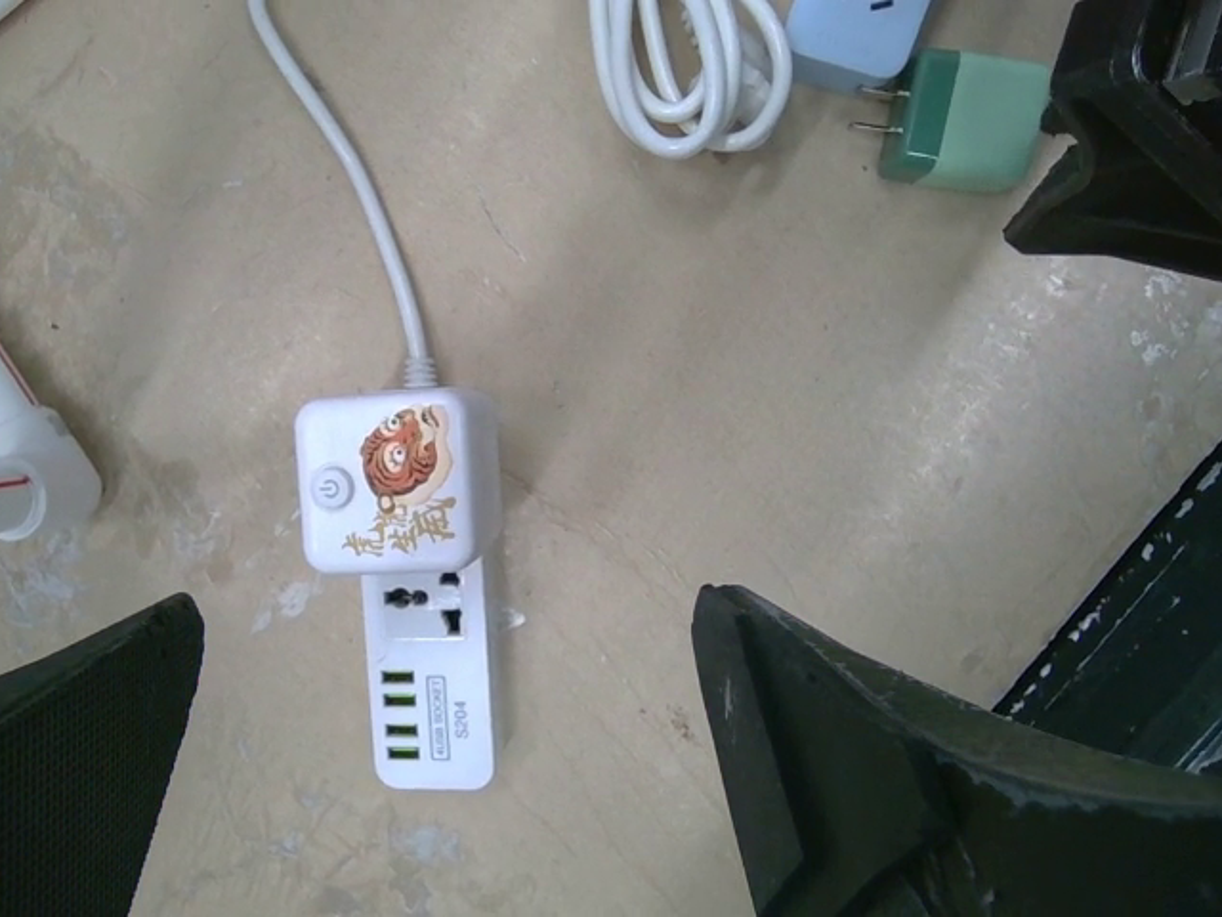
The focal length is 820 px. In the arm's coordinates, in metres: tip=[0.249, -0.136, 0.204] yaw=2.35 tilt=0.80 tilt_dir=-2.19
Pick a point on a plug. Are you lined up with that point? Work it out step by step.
Plug: pixel (965, 96)
Where the gripper would land if lowered straight down: (563, 500)
Offset right in the image ≈ 0.141 m
Offset up in the image ≈ 0.146 m
Image right, in the arm's axes = (cos(yaw), sin(yaw)) = (cos(2.35), sin(2.35)) = (-0.703, 0.711)
Image up, in the arm's axes = (-sin(yaw), cos(yaw)) = (-0.711, -0.703)
Move = offset right * image right + offset up * image up = 0.141 * (-0.703, 0.711) + 0.146 * (-0.711, -0.703) = (-0.203, -0.002) m
Goal = tip + move = (0.249, -0.136) + (-0.203, -0.002) = (0.046, -0.138) m
Distance to move = sqrt((-0.203)^2 + (-0.002)^2) = 0.203 m
Lined up (within 0.02 m)? 0.203 >= 0.02, so no
